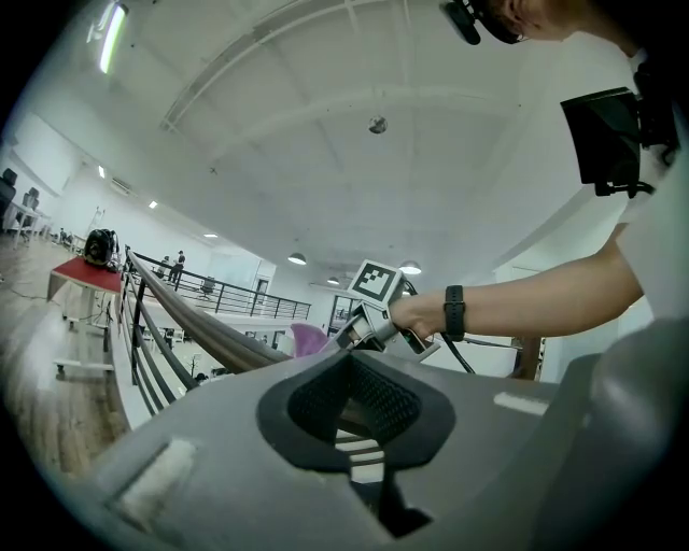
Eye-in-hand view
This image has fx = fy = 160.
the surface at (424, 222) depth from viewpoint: 3.70m.
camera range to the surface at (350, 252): 6.07m.
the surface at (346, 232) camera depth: 4.99m.
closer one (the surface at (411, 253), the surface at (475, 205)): The surface at (475, 205).
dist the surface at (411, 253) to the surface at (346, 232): 2.26m.
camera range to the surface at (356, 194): 3.44m.
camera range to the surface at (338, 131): 2.16m.
